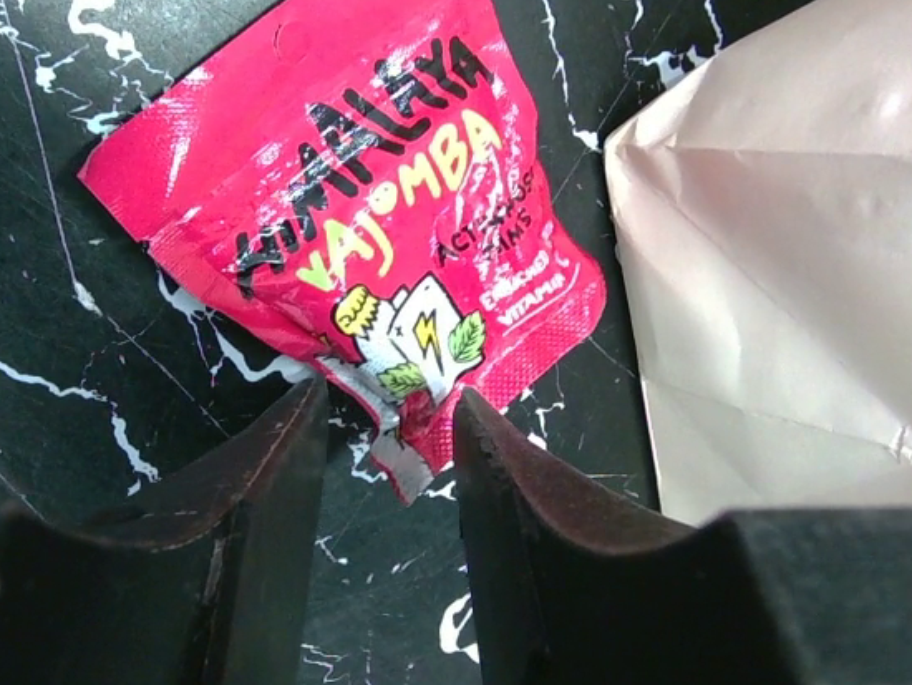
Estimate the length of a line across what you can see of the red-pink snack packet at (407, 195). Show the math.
Actual span ≈ 9.9 cm
Opposite edges: (249, 27), (559, 357)
Span in the image = sqrt((559 - 249)^2 + (357 - 27)^2) = 453 px
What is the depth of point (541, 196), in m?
0.148
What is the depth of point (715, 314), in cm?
16.6
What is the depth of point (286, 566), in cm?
9.2
